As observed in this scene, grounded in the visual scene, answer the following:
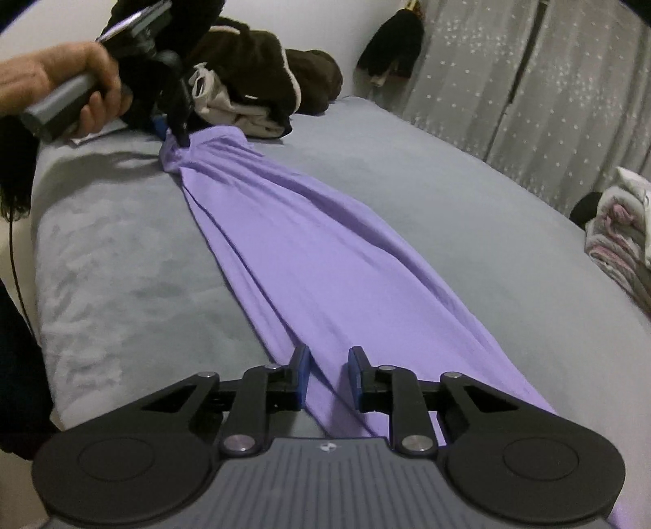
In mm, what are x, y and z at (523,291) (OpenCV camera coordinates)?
(243, 10, 321)

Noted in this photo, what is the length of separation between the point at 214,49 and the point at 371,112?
0.970 m

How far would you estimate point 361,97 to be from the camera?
241.3cm

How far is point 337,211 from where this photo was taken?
278 millimetres

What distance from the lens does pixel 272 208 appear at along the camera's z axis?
27.1 cm

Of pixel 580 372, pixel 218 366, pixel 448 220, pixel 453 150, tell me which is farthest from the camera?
pixel 453 150

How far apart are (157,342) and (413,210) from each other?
35.7cm

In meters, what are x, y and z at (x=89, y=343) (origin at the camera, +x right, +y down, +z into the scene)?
(-0.131, 0.033, 0.128)

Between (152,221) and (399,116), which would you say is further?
(399,116)

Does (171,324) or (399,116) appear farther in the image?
(399,116)

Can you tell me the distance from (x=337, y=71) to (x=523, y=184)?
1.750m

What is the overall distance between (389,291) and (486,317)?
0.384ft

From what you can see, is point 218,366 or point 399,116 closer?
point 218,366

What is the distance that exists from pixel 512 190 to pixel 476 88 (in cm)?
161.7

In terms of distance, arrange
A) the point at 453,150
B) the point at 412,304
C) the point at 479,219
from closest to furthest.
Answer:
the point at 412,304, the point at 479,219, the point at 453,150

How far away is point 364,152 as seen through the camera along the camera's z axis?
59.9 cm

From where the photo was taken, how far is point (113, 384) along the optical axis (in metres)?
0.118

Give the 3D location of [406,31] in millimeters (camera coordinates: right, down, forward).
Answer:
(671, -2108, 1839)

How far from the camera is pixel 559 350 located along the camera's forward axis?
246 mm

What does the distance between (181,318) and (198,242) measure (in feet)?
0.250

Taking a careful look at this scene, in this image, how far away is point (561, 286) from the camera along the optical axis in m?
0.386

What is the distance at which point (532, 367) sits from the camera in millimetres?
216

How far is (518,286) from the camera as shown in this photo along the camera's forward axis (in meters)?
0.327
